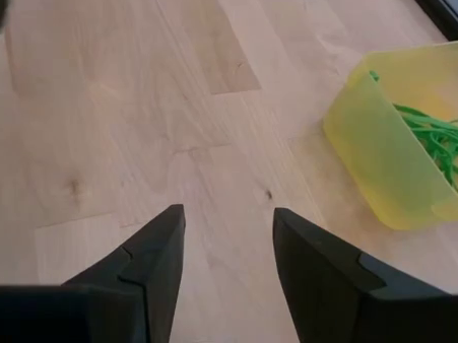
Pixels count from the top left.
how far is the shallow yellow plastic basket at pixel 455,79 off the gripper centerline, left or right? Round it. 10 inches right
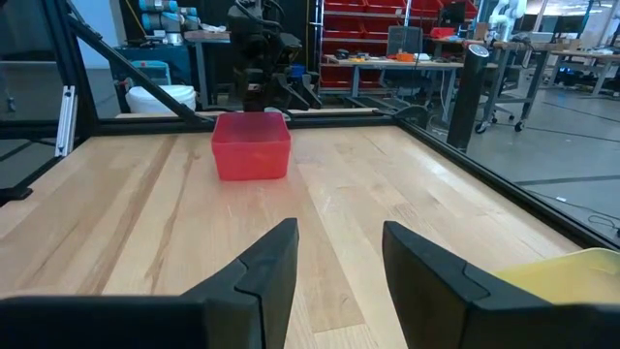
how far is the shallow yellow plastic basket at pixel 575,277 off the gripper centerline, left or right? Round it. 9 inches right
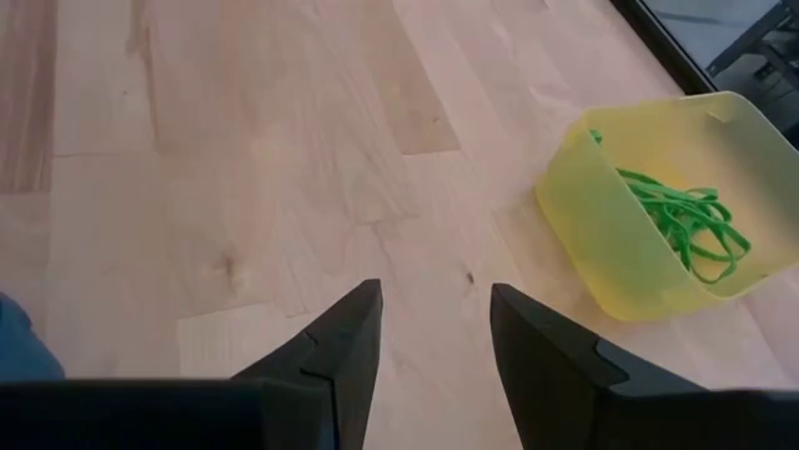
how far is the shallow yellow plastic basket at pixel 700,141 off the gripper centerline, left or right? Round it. 9 inches right
